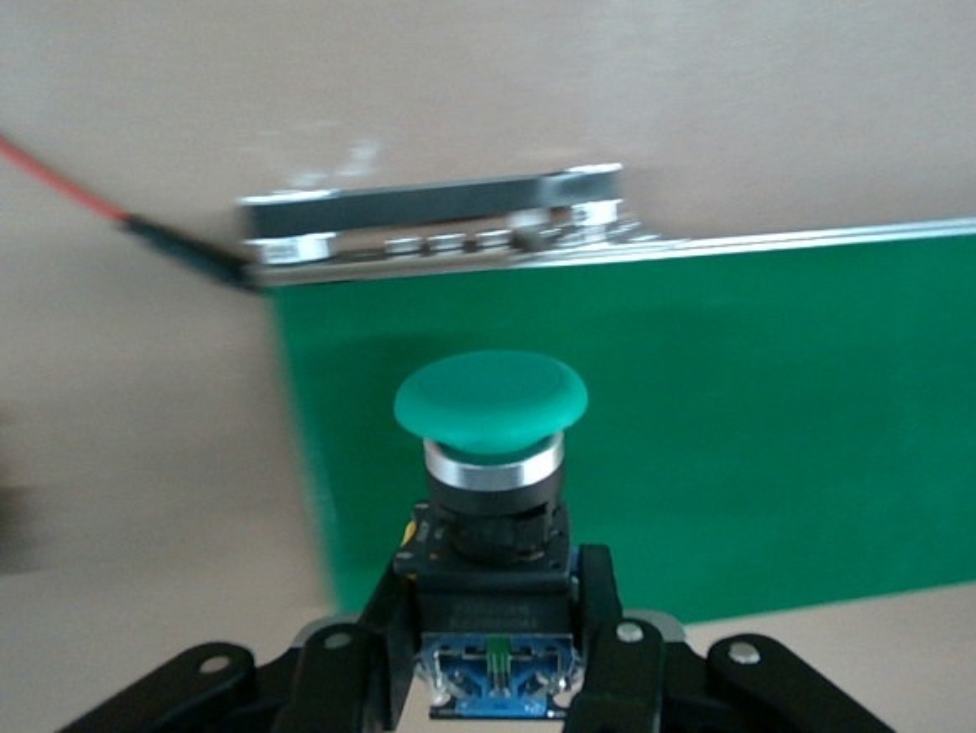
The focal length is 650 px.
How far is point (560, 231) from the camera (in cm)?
22.8
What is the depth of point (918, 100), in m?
0.275
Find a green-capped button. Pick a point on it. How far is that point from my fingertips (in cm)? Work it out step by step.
Where the fingertips would meet: pixel (502, 583), depth ≈ 16.4 cm
Green-capped button: pixel (482, 404), depth ≈ 12.9 cm
Forward = object depth - fingertip depth = 12.9 - 16.4 = -3.5 cm
Right of the fingertips ≈ -0.2 cm
Down from the fingertips ≈ -4.9 cm
Total distance = √(forward² + right² + down²) = √((-3.5)² + (-0.2)² + (-4.9)²) = 6.0 cm
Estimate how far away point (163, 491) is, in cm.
28.5
